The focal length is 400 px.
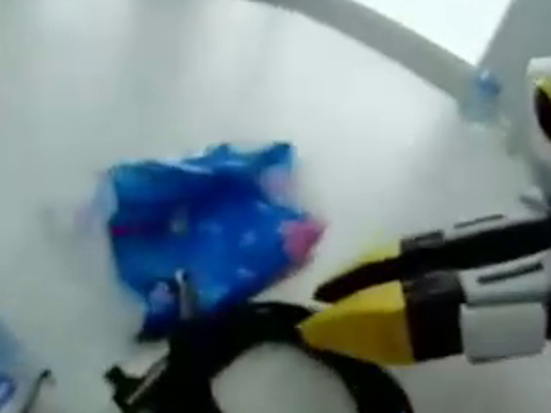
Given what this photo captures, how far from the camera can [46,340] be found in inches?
5.09

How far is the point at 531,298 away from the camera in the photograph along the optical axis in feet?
0.377

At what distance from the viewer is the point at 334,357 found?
0.177 m

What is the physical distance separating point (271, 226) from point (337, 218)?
0.085 meters

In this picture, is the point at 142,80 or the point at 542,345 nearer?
the point at 542,345

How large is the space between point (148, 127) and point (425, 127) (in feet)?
1.825

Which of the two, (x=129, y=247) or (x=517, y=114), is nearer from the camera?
(x=129, y=247)

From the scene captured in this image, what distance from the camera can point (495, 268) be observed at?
0.133 meters

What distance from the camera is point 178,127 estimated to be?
310mm

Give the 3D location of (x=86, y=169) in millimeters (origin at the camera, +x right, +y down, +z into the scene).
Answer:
(-112, -26, 224)

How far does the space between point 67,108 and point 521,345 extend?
31.8 cm

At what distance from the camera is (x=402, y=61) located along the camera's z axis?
2037 millimetres

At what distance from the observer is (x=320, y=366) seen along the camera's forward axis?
17.4 centimetres

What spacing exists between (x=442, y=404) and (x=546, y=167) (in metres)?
0.131

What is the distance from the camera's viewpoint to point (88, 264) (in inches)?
6.61

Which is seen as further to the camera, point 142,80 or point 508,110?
point 508,110

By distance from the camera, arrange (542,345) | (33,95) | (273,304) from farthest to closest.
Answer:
(33,95) > (273,304) > (542,345)

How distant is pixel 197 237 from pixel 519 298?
0.145m

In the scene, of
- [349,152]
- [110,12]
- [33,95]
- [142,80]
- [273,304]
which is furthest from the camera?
[110,12]

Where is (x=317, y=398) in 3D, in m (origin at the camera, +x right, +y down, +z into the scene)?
(0.020, 0.081, 0.159)

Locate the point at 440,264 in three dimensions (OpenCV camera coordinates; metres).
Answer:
(0.076, 0.023, 0.173)

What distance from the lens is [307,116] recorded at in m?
0.451

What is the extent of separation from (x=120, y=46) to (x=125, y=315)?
0.402 m
